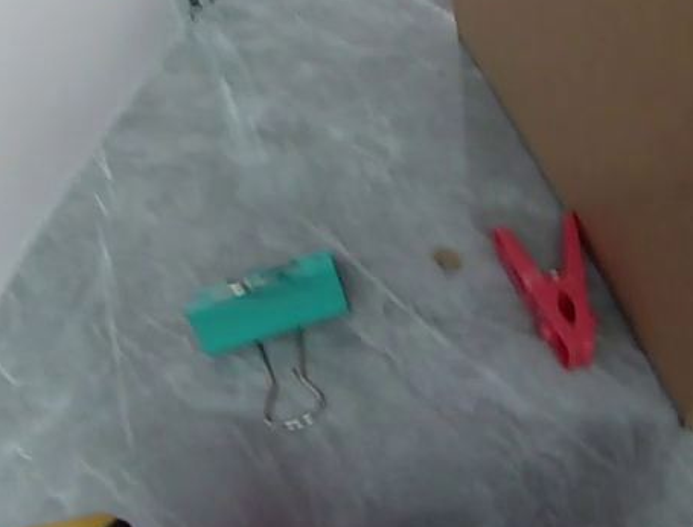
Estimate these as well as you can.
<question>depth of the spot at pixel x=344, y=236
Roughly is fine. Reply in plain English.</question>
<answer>The distance from the camera to the spot at pixel x=344, y=236 is 23 cm.</answer>
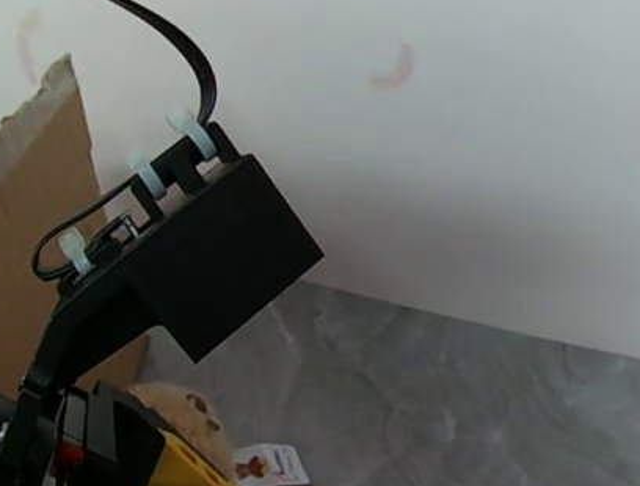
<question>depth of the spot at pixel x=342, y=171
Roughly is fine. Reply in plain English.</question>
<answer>The distance from the camera to the spot at pixel x=342, y=171 is 45 cm.</answer>
